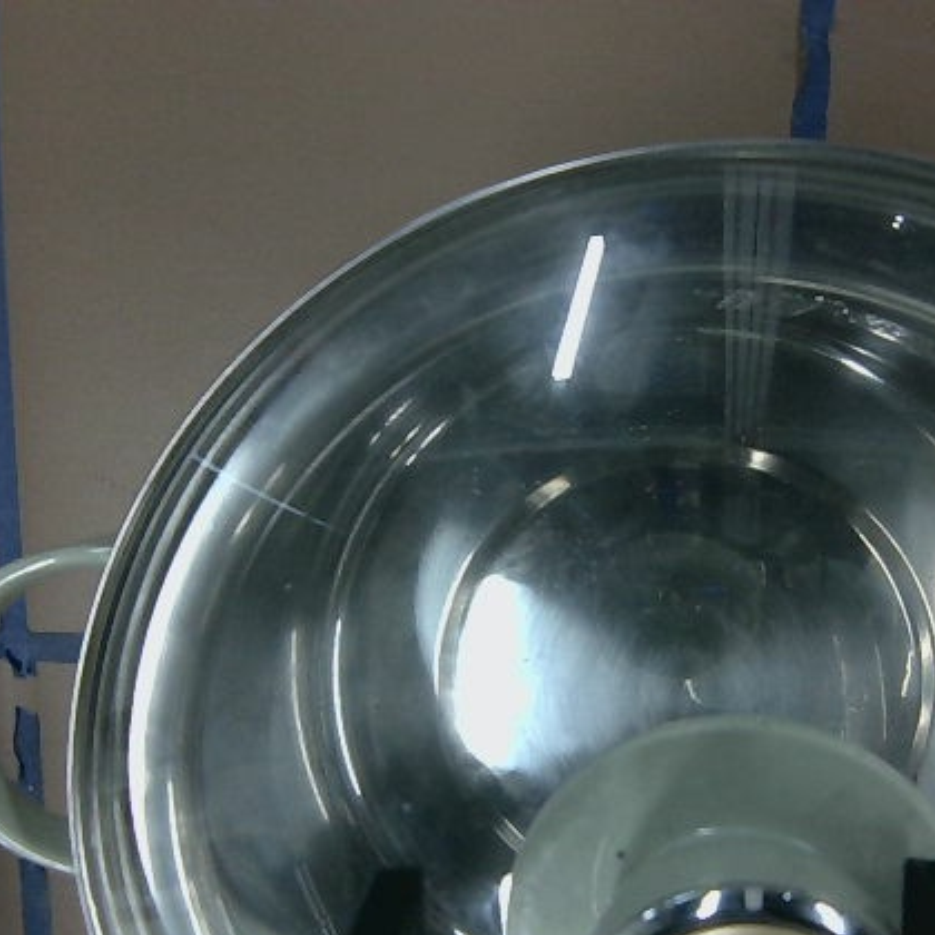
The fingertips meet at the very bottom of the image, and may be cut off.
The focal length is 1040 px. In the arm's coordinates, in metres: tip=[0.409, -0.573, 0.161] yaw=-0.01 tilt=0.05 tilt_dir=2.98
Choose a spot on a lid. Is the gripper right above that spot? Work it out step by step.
Lid: pixel (842, 444)
Spot straight below the gripper: (659, 907)
Offset right in the image ≈ 0.049 m
Offset up in the image ≈ 0.068 m
Image right, in the arm's axes = (cos(yaw), sin(yaw)) = (cos(-0.01), sin(-0.01)) = (1.000, -0.010)
Image up, in the arm's axes = (-sin(yaw), cos(yaw)) = (0.010, 1.000)
Move = offset right × image right + offset up × image up = 0.049 × (1.000, -0.010) + 0.068 × (0.010, 1.000) = (0.050, 0.068) m
New position = tip + move = (0.409, -0.573) + (0.050, 0.068) = (0.459, -0.505) m
Length of the move = √(0.050² + 0.068²) = 0.084 m
Lined up (within 0.02 m)? 0.084 ≥ 0.02, so no
